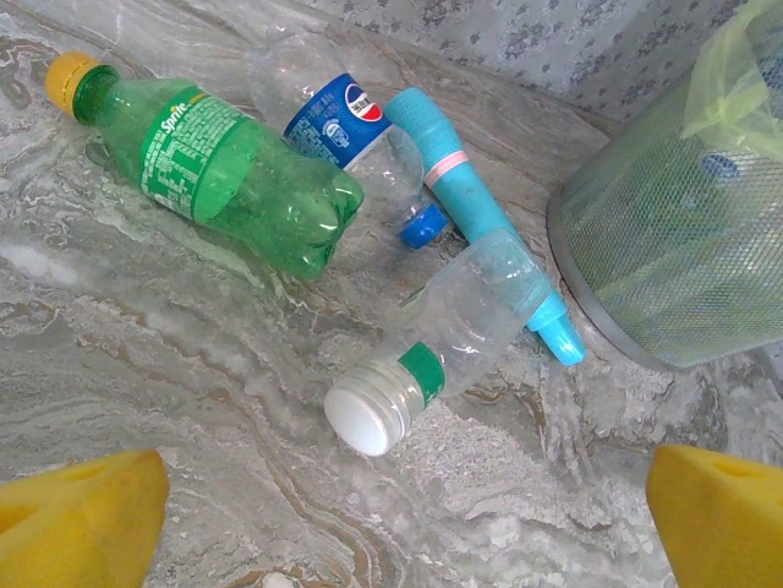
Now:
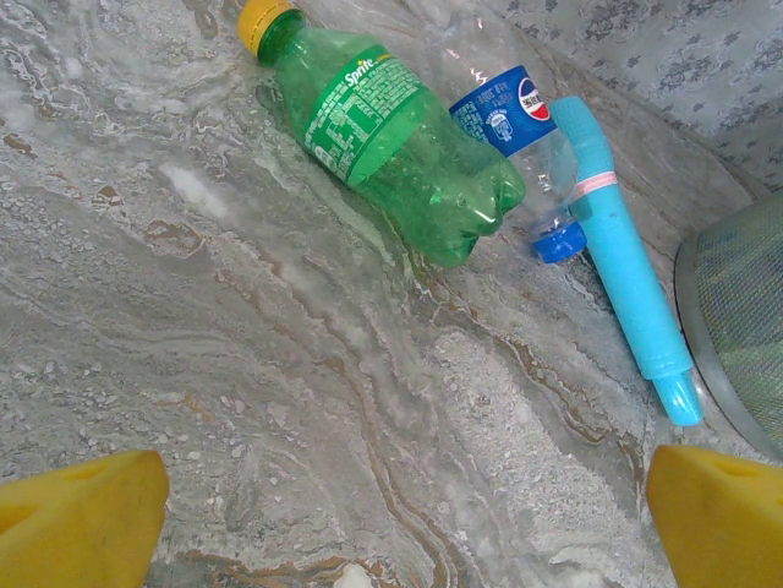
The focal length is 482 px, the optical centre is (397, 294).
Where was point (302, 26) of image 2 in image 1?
[116, 79]
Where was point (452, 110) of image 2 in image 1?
[288, 129]
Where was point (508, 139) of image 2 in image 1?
[346, 145]
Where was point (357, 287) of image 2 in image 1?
[229, 316]
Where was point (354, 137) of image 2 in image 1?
[185, 180]
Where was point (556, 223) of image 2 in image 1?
[413, 211]
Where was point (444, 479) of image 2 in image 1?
[349, 472]
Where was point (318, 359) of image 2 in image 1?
[201, 394]
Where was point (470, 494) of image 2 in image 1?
[377, 479]
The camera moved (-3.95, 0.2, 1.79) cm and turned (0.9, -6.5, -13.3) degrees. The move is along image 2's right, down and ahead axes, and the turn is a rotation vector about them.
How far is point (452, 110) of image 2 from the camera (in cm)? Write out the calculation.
Same point in image 1: (288, 129)
Lens distortion: small
With the camera's turn undone = (288, 129) rotated by (-0.9, 6.5, 13.3) degrees = (383, 126)
Parallax in x = 383 - 452 = -69 px
Pixels from centre = 383 - 397 = -14 px
Depth = (focal length × move right - pixels from centre × move ahead) / parallax = (482 × (-3.95) - (-14) × 1.79) / (-69) = (-1903.9 - (-25.06)) / (-69) = -1878.84 / (-69) = 27.2 cm
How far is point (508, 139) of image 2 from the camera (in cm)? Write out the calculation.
Same point in image 1: (346, 145)
Lens distortion: small
With the camera's turn undone = (346, 145) rotated by (-0.9, 6.5, 13.3) degrees = (435, 152)
Parallax in x = 435 - 508 = -73 px
Pixels from centre = 435 - 397 = 38 px
Depth = (focal length × move right - pixels from centre × move ahead) / parallax = (482 × (-3.95) - 38 × 1.79) / (-73) = (-1903.9 - 68.02) / (-73) = -1971.92 / (-73) = 27.0 cm
